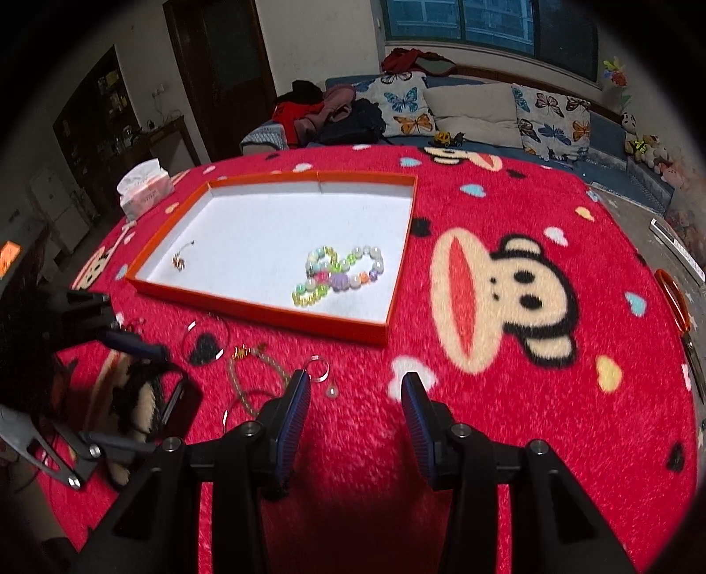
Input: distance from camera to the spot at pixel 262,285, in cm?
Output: 23.2 centimeters
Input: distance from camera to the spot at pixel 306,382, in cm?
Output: 11.5 centimeters
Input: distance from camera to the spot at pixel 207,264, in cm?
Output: 26.1 centimeters
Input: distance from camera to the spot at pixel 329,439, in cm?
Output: 15.1 centimeters
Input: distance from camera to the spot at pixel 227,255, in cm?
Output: 26.3 centimeters
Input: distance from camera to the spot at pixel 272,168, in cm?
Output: 39.9 centimeters
